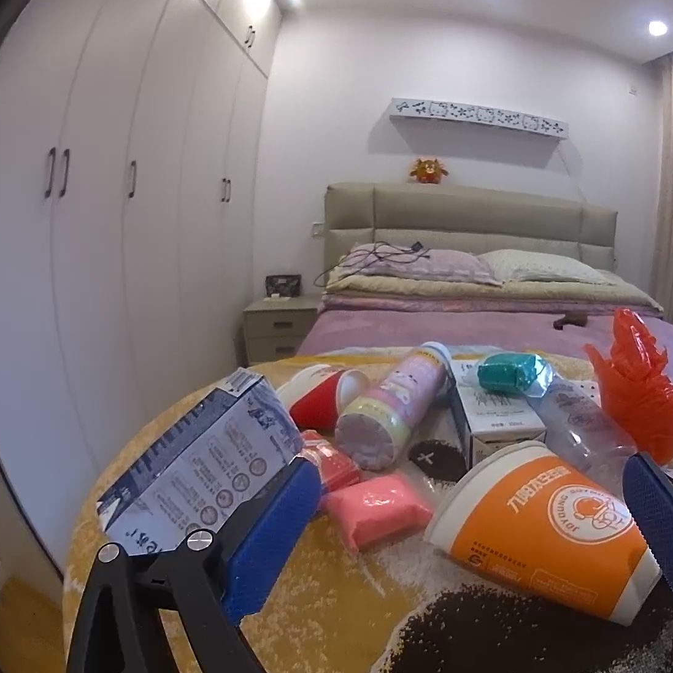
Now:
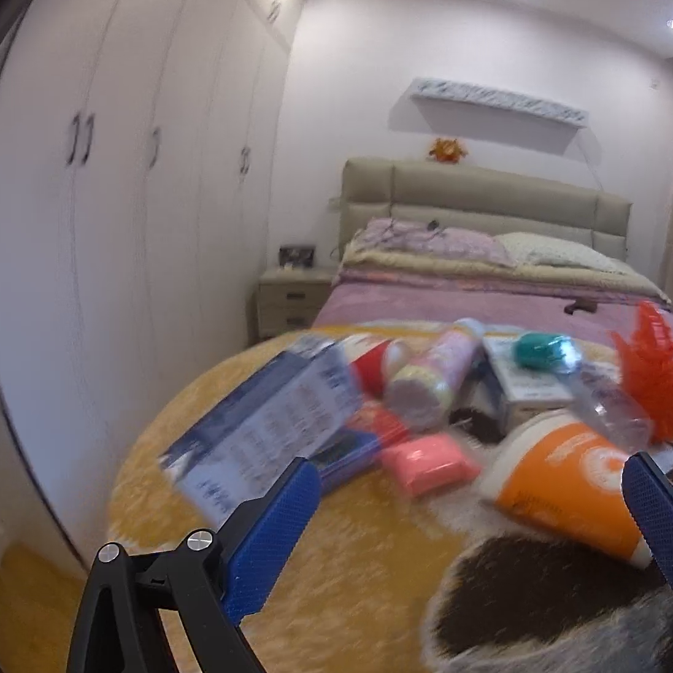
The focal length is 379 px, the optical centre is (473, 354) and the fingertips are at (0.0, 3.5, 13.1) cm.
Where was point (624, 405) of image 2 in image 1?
[605, 430]
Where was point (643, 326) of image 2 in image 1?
[621, 339]
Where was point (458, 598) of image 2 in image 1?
[400, 665]
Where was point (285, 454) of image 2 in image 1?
[220, 501]
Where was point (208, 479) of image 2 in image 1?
[137, 528]
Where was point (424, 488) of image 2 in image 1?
[371, 536]
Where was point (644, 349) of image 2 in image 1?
[624, 366]
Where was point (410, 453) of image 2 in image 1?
[356, 498]
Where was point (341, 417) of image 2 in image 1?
[280, 459]
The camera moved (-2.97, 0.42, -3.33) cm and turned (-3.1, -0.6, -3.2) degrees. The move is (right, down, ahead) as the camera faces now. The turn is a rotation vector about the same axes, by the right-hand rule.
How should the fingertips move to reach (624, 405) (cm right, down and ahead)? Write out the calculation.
Same point in image 1: (605, 430)
Lens distortion: too large to triangulate
Depth by eye ≈ 28.6 cm
Right of the camera ≈ 12.2 cm
Down from the camera ≈ 4.1 cm
Offset = (right, down, depth) - fingertips = (12.2, 4.1, 28.6) - (0.0, 3.5, 13.1) = (12.2, 0.6, 15.5) cm
Between the fingers? no
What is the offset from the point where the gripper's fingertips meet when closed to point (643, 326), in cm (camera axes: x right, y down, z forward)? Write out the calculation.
Same point in image 1: (621, 339)
Lens distortion: too large to triangulate
Depth by eye ≈ 27.9 cm
Right of the camera ≈ 13.5 cm
Down from the camera ≈ -2.2 cm
Offset = (right, down, depth) - fingertips = (13.5, -2.2, 27.9) - (0.0, 3.5, 13.1) = (13.5, -5.7, 14.8) cm
Between the fingers? no
